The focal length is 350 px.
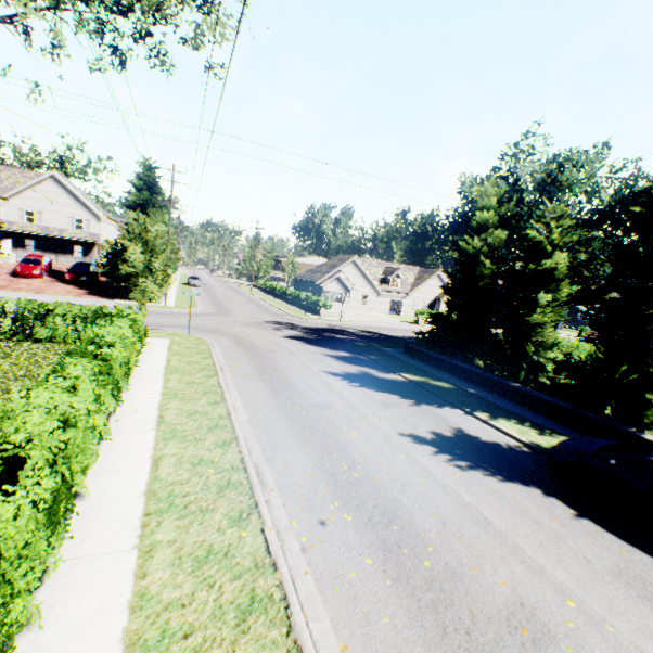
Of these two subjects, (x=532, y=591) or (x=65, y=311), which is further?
(x=65, y=311)

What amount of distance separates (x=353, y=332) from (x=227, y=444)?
71.9ft

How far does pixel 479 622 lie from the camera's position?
4.85 metres

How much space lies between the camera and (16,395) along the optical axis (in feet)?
19.7

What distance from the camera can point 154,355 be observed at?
50.2ft

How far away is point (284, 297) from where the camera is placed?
5044 cm

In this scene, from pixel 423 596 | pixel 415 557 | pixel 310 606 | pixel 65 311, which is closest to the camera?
pixel 310 606

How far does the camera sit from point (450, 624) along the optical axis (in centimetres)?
477

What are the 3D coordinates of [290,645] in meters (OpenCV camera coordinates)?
(-0.44, 3.86, 4.13)

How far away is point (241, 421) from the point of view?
10.2 metres

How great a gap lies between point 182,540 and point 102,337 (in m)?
7.71

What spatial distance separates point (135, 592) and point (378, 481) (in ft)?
16.7

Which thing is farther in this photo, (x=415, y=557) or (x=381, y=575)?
(x=415, y=557)

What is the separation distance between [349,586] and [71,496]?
438 centimetres

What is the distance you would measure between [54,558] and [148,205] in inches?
1220

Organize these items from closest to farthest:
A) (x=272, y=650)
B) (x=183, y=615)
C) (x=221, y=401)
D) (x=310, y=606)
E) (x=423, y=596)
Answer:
(x=272, y=650) → (x=183, y=615) → (x=310, y=606) → (x=423, y=596) → (x=221, y=401)

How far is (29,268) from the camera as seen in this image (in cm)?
3111

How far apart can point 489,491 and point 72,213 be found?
54798 mm

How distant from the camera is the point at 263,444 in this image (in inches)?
356

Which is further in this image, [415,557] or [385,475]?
[385,475]

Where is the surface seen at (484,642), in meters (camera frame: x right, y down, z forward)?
(2.11, 4.24, 4.58)

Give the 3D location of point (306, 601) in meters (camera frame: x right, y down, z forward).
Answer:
(-0.28, 3.89, 4.85)

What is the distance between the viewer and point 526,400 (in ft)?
48.9
